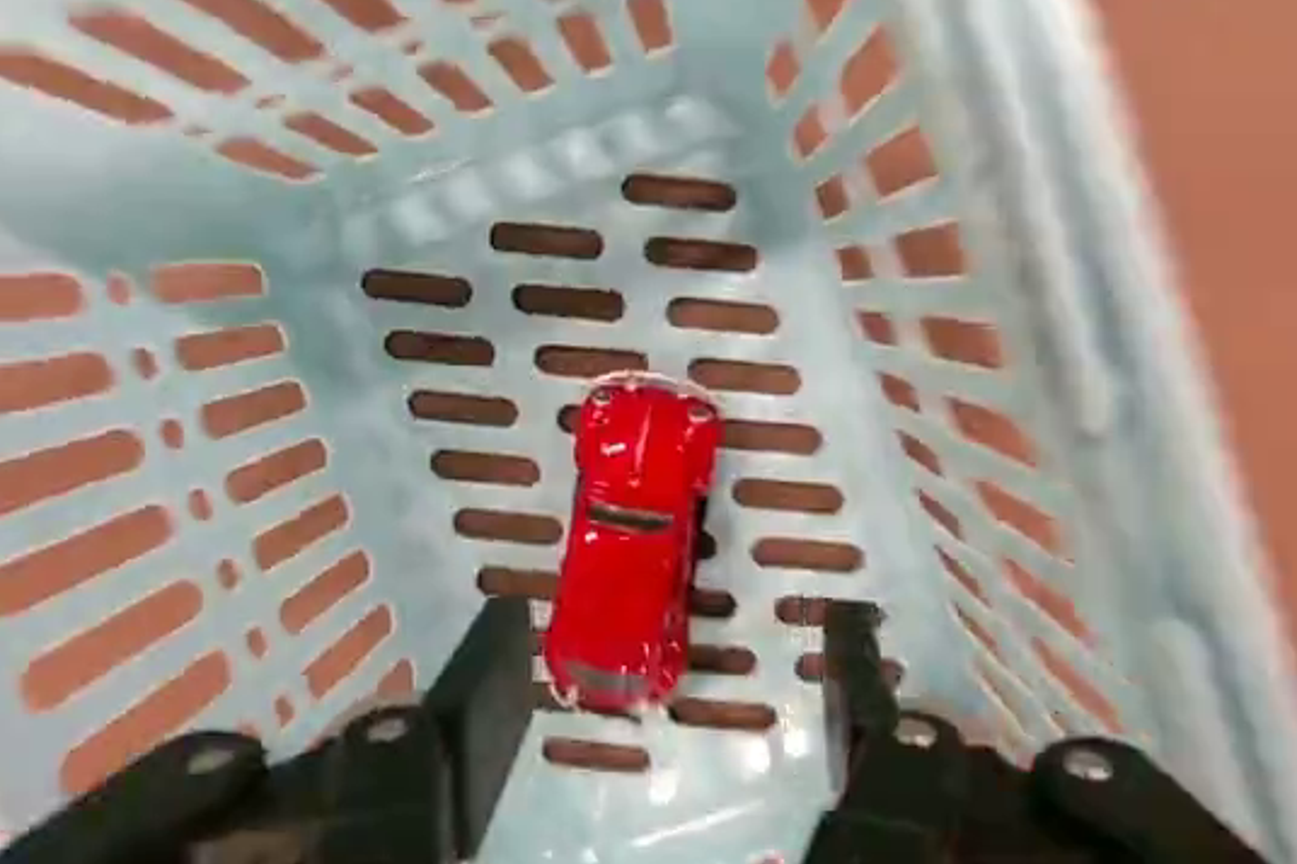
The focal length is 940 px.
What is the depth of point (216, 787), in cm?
9.7
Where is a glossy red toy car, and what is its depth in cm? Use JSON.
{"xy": [637, 543], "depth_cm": 27.8}
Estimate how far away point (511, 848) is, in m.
0.321
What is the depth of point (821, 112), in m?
0.237
